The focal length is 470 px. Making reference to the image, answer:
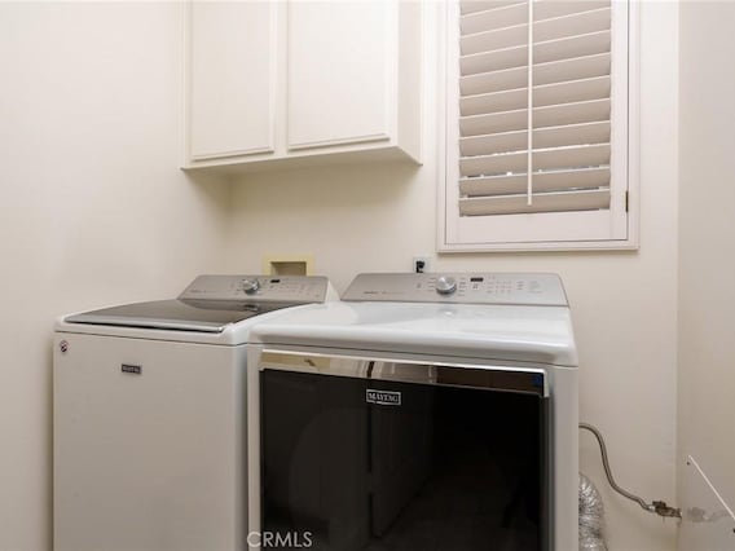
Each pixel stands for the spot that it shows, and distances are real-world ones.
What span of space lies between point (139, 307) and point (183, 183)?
24.1 inches

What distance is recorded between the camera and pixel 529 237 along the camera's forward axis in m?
1.61

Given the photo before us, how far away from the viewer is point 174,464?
1.11 m

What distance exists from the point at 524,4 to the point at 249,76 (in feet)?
3.22

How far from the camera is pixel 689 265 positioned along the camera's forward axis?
1.36 metres

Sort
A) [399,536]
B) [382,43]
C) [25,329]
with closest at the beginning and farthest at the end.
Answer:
[399,536] < [25,329] < [382,43]

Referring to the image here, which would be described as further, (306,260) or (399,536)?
(306,260)

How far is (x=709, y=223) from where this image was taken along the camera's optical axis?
3.90 feet

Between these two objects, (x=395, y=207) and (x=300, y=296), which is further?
(x=395, y=207)

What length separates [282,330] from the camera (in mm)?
1048

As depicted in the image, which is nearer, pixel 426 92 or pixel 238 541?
pixel 238 541

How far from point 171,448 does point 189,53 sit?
142 cm

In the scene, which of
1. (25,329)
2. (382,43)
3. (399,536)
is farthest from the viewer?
(382,43)

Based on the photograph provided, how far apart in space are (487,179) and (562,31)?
0.52 m

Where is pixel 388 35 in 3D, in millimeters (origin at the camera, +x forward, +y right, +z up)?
(1479, 66, 759)

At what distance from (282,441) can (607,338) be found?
1.10 metres

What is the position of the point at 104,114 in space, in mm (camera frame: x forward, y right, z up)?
(1430, -825, 504)

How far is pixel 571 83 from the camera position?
155cm

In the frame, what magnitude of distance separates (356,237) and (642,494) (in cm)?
128

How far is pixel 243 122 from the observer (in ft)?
5.46

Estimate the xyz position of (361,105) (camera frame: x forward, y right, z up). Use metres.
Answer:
(1.50, -0.02, 0.55)

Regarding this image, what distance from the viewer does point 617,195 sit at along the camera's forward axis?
1.52 metres

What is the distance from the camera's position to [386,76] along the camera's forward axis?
148 centimetres
